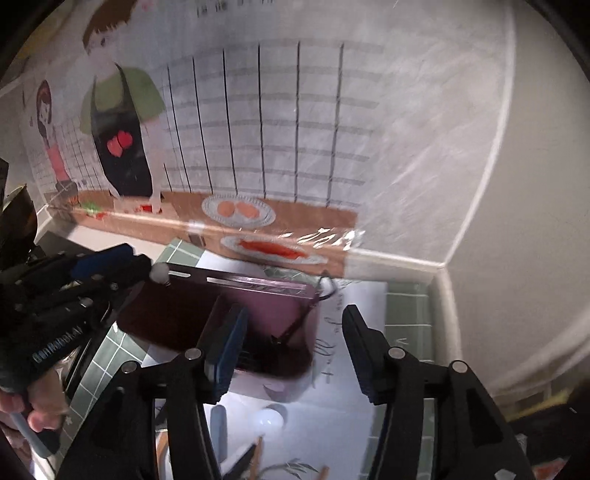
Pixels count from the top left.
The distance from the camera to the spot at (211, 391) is 0.06 meters.
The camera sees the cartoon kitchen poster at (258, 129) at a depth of 0.23 meters.
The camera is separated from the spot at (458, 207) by 0.22 meters.
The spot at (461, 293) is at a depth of 0.22 meters.
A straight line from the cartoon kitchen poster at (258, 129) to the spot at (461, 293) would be 0.31 meters long.
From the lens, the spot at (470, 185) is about 0.20 meters away.
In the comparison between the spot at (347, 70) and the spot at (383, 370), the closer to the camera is the spot at (383, 370).
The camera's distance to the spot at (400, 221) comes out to 0.26 meters.
